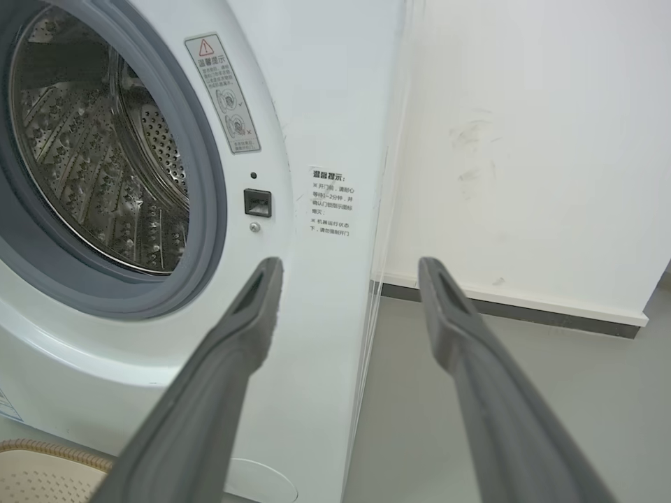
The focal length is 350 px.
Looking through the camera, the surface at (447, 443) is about 0.613 meters away.
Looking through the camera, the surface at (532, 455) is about 0.057 meters away.
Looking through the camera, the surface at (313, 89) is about 0.214 meters away.
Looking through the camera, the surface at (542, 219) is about 0.804 meters away.
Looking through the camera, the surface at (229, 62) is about 0.236 meters away.
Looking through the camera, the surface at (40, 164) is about 0.466 meters away.
